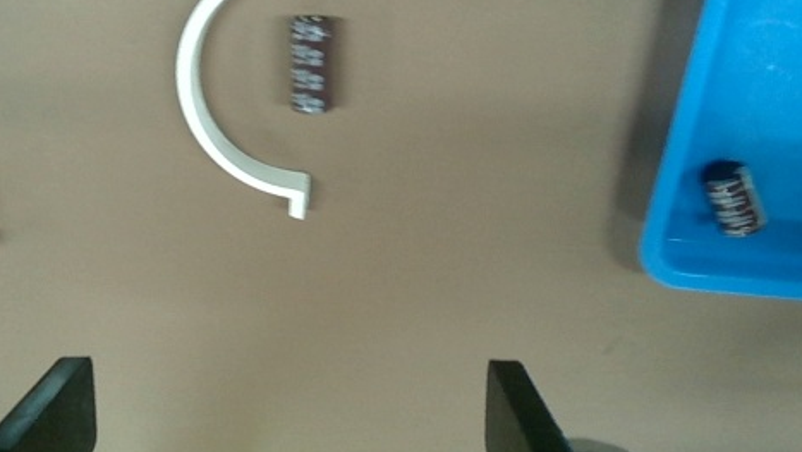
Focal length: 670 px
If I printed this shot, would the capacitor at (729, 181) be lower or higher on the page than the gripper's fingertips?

Higher.

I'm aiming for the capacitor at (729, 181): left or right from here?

Right.

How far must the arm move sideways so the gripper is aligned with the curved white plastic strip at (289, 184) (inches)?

0.8 in to the left.

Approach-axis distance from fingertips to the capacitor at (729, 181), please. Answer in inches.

11.1 in.

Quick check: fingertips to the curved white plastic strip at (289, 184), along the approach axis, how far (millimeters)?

310 mm.

